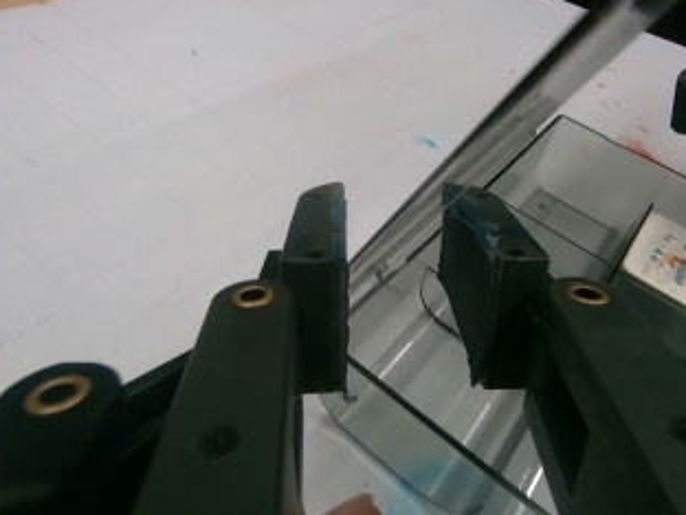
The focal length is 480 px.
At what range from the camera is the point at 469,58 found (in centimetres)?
36.6

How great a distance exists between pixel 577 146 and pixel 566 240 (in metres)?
0.049

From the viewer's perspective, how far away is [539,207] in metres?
0.254

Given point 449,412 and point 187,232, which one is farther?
point 187,232

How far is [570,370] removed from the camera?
64 mm

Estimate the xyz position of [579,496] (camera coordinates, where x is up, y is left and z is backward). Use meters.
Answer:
(-0.031, -0.031, -0.060)

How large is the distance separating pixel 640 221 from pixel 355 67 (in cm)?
20.8

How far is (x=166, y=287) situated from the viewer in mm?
195

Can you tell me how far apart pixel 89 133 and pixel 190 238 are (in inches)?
3.66

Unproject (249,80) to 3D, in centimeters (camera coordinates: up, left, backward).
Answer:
(11.2, 5.8, -30.4)

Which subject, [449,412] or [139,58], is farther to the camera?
[139,58]

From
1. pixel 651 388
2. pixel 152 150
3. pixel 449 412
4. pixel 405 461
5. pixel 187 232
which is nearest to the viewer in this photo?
pixel 651 388

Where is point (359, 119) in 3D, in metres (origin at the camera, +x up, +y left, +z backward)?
(0.084, -0.010, -0.290)

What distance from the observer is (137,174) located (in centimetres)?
23.6

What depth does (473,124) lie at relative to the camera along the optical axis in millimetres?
302

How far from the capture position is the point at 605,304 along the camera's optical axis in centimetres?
7.0

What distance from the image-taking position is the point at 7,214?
8.28 inches

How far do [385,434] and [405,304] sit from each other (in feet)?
0.224

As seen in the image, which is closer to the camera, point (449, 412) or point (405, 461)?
point (405, 461)

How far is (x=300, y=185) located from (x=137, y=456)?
19.2 centimetres

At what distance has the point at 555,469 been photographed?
2.74 inches

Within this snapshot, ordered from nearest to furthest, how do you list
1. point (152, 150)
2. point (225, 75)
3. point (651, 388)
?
point (651, 388), point (152, 150), point (225, 75)

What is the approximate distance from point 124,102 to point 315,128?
0.107 meters
